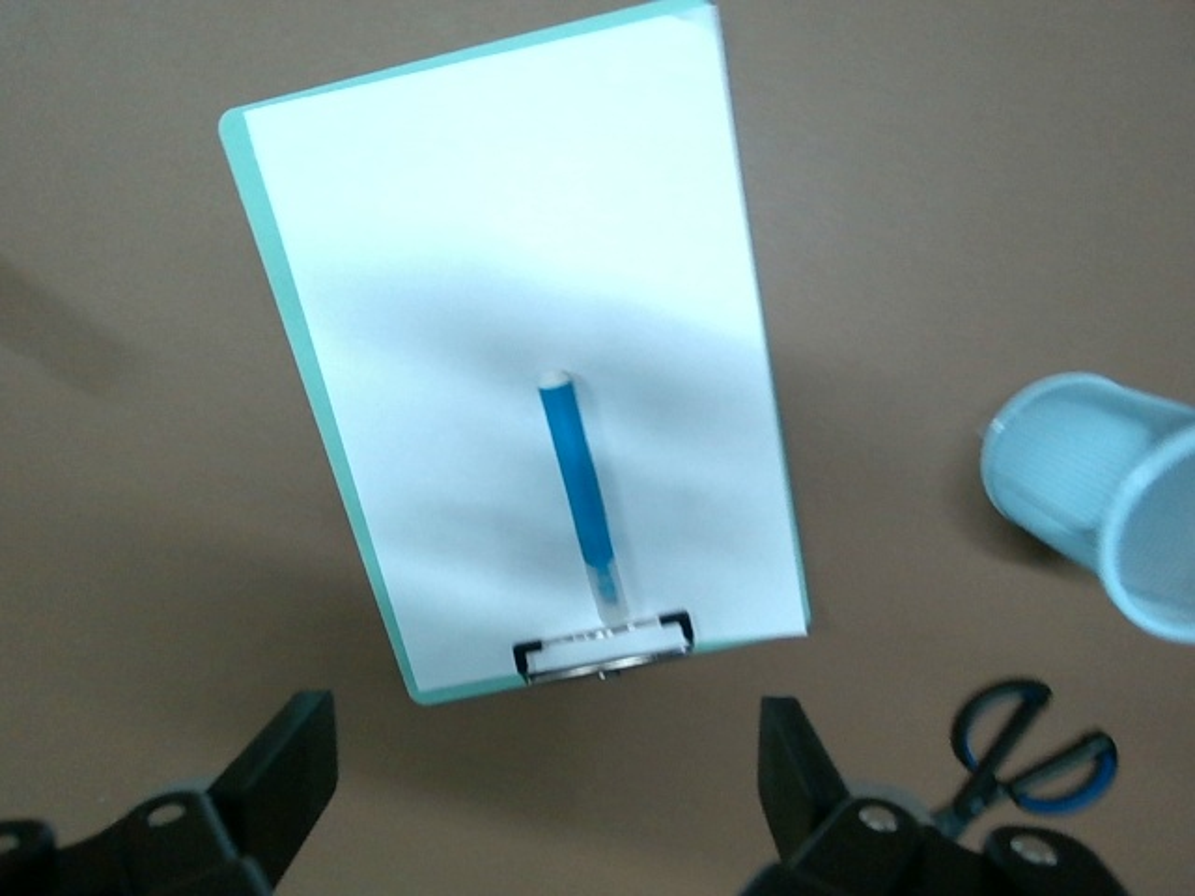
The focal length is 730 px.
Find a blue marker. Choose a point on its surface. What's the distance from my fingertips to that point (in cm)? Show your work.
Where the fingertips would meet: pixel (554, 714), depth ≈ 16.4 cm
Blue marker: pixel (557, 392), depth ≈ 34.1 cm
Forward = object depth − fingertip depth = 34.1 − 16.4 = 17.7 cm
Right of the fingertips ≈ -1.0 cm
Down from the fingertips ≈ -8.7 cm
Straight-line distance = √(forward² + right² + down²) = √(17.7² + (-1.0)² + (-8.7)²) = 19.7 cm
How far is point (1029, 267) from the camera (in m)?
0.34
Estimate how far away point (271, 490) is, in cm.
36.7
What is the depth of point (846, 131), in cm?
32.1
